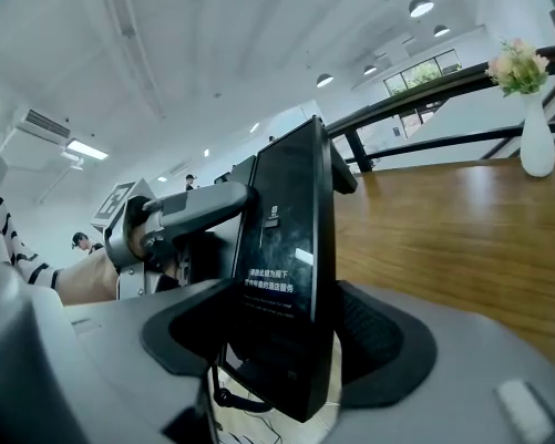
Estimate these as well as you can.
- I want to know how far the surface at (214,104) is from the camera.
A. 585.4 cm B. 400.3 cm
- B
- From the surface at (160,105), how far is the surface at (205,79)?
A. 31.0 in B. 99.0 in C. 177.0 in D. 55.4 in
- D
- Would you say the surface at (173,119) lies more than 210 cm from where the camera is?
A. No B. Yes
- B
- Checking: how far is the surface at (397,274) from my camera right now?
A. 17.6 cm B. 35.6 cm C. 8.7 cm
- B
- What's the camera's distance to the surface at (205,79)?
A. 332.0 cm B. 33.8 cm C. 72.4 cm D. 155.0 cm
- A
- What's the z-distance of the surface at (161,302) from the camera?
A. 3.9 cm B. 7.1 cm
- B
